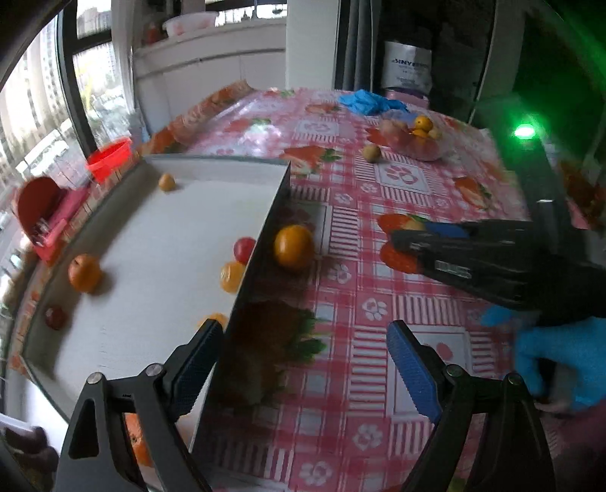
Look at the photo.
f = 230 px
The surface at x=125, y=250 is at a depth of 188 millimetres.
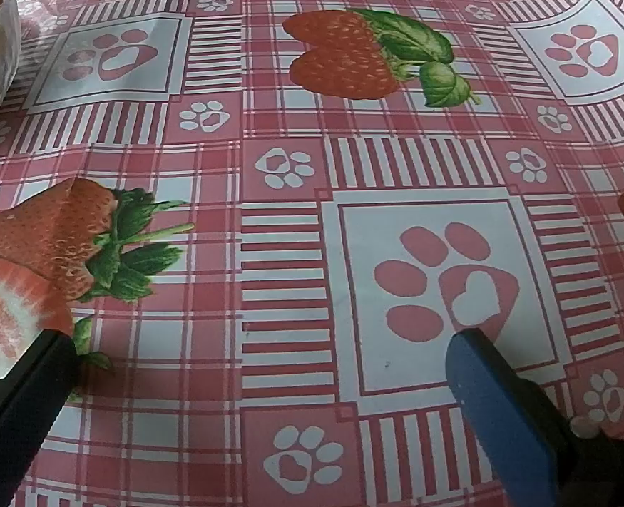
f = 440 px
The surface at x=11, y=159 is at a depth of 143 millimetres.
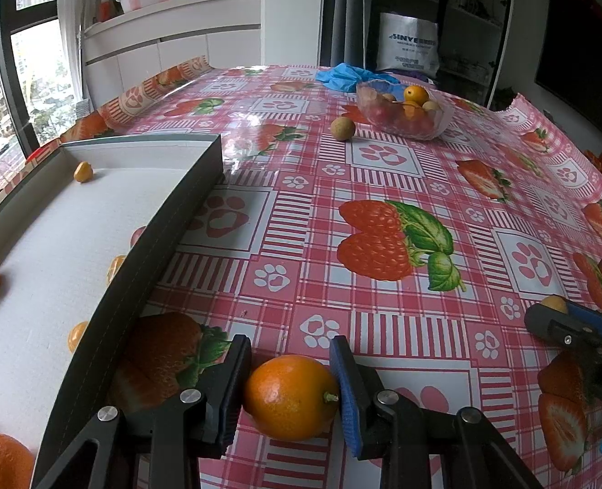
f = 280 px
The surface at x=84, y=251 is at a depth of 155 millimetres.
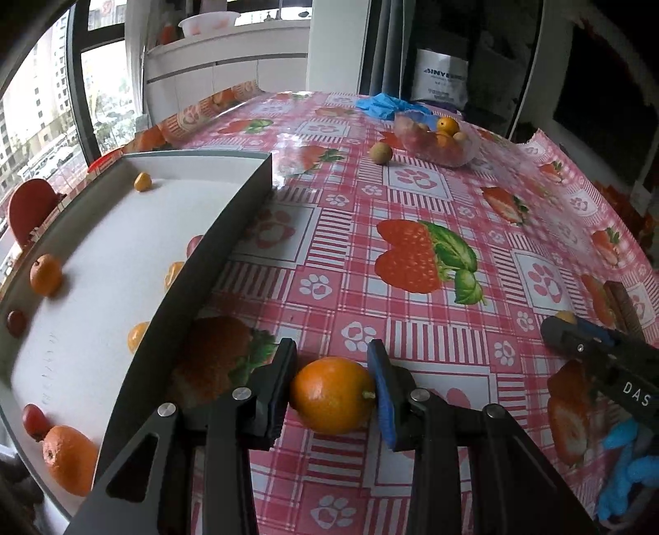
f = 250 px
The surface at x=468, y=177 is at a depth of 286 millimetres.
